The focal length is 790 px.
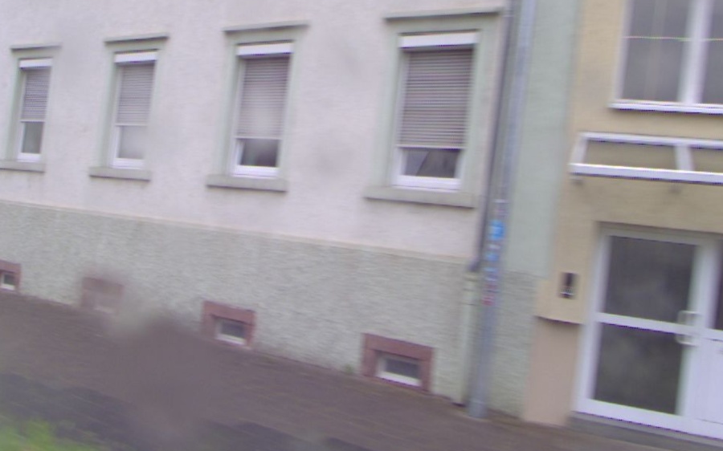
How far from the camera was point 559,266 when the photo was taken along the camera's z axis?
336 inches

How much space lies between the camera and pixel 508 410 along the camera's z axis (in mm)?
8663

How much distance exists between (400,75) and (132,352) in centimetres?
454

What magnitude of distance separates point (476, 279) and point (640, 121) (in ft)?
7.38

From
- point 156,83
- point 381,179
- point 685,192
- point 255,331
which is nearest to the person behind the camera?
point 685,192

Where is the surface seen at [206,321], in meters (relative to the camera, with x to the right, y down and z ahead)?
(-2.17, 1.30, 10.94)

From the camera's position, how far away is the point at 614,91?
8.48m

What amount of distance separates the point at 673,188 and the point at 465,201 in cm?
210

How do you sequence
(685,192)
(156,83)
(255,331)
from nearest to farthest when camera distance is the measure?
(685,192)
(255,331)
(156,83)

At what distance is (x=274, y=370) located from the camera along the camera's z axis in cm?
919

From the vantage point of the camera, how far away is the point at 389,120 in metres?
9.81

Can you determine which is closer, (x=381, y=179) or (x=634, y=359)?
(x=634, y=359)

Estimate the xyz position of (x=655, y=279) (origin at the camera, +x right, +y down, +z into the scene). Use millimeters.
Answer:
(2973, 537, 8474)

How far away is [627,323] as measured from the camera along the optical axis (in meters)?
8.49

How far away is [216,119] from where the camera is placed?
11.3 metres

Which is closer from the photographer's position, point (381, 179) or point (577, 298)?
point (577, 298)

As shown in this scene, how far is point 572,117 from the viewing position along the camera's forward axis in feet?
28.2

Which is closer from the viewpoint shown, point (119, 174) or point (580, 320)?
point (580, 320)

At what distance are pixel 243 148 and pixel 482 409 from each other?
198 inches

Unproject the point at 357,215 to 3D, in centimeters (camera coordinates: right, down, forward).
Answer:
(-6, -11, 991)

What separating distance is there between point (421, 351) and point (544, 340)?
1.40 metres

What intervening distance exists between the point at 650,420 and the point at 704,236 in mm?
1864

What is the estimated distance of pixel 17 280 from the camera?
13318 millimetres
